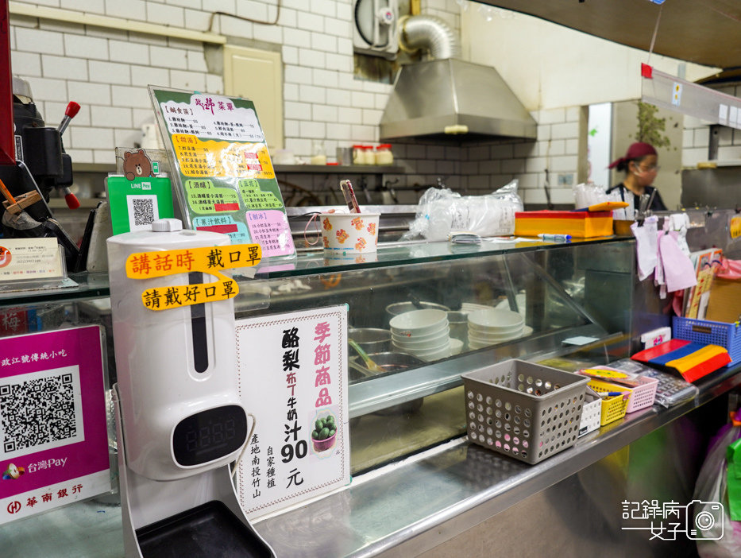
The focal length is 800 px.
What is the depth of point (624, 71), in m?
4.260
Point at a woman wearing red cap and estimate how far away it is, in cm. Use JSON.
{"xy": [638, 175], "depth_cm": 376.7}
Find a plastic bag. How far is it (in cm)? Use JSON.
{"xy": [465, 214], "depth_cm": 200.2}
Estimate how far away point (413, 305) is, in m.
1.730
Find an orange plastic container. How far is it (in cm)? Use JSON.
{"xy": [564, 223], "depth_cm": 202.1}
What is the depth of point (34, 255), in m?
1.253
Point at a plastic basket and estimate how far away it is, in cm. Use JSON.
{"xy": [524, 409], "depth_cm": 154.2}
